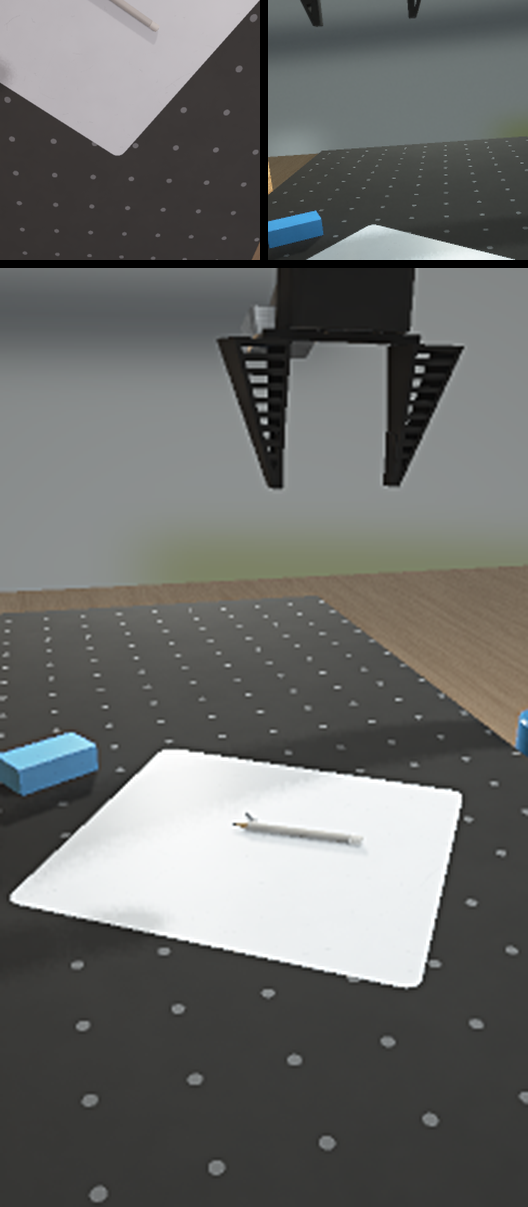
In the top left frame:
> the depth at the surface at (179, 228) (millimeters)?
523 mm.
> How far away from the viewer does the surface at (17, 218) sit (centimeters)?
49.1 cm.
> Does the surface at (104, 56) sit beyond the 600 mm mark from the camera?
No.
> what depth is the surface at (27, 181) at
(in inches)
18.1 in.
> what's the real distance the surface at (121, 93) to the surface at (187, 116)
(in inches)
3.9 in.
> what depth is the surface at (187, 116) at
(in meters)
0.429 m.
